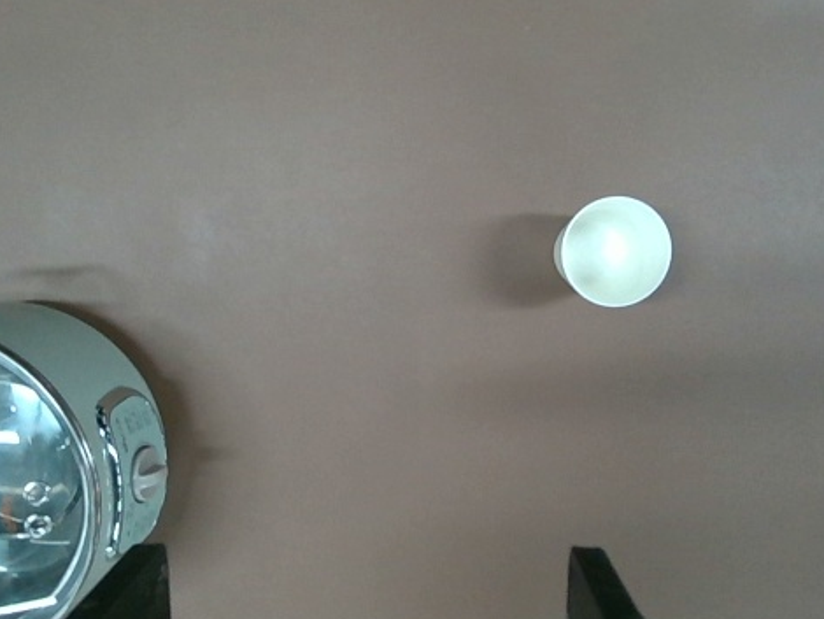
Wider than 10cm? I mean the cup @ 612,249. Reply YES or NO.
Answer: NO
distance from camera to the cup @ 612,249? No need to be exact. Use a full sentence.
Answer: As far as I can tell, the cup @ 612,249 is 51cm from the camera.
